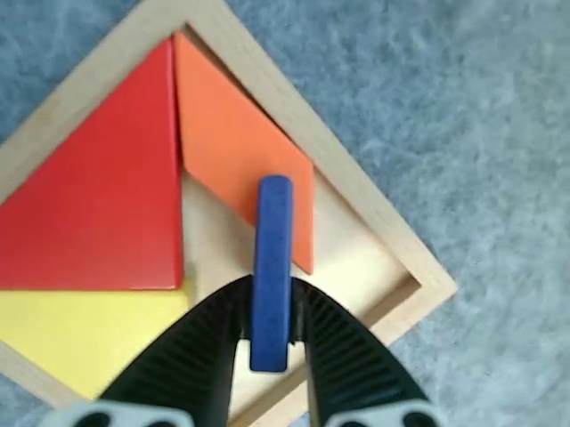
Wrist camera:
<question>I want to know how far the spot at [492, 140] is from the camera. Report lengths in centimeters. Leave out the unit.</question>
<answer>12.4</answer>
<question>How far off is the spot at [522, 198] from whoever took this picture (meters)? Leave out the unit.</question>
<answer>0.131</answer>
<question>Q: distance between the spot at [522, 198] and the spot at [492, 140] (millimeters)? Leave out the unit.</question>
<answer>23</answer>
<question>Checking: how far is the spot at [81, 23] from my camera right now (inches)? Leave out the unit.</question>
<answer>4.1</answer>
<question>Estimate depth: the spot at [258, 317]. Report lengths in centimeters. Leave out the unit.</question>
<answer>10.1</answer>
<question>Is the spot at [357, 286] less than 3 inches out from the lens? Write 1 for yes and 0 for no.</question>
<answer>0</answer>
